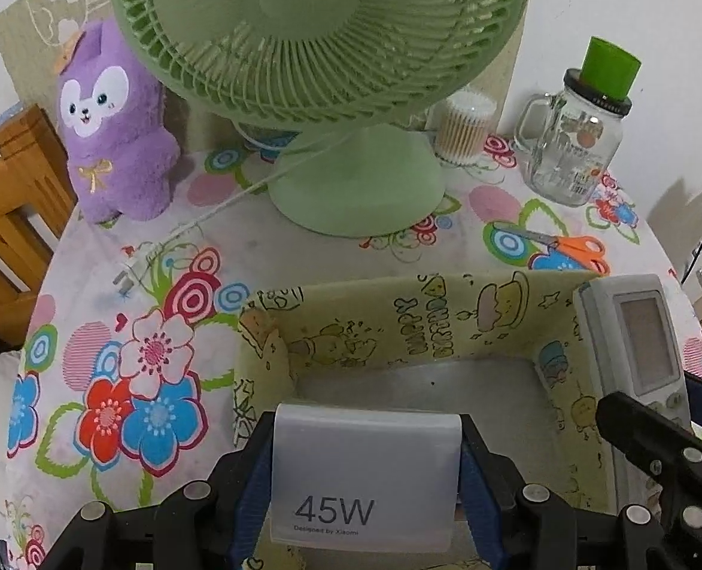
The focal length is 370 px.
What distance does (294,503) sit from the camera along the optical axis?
9.2 centimetres

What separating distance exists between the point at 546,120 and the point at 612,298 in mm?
297

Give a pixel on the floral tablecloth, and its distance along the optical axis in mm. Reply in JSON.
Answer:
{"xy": [130, 326], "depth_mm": 269}

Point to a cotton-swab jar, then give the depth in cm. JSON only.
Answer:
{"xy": [463, 128], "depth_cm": 34.7}

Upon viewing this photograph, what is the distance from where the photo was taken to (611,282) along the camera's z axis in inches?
4.50

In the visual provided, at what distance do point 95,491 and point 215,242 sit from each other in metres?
0.236

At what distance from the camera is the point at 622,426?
0.306ft

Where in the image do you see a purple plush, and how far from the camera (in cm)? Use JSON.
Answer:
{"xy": [114, 128], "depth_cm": 26.5}

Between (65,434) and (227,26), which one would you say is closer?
(227,26)

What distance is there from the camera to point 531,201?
353 millimetres

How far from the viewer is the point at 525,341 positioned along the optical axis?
219 millimetres

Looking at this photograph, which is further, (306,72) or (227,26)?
(306,72)

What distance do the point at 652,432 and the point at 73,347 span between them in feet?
1.276

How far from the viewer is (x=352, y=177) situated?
0.332 meters

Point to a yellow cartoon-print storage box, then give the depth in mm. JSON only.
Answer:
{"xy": [418, 319], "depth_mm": 188}

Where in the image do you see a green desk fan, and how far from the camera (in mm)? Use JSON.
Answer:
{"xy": [321, 26], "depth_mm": 137}

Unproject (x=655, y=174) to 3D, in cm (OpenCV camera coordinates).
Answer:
(57.2, -23.3, 49.8)

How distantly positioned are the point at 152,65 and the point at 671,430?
0.983 feet

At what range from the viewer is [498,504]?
67mm

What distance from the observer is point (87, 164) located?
0.907 feet

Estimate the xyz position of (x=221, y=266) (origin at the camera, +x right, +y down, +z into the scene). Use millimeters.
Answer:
(-111, -17, 302)

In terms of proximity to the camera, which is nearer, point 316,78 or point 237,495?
point 237,495
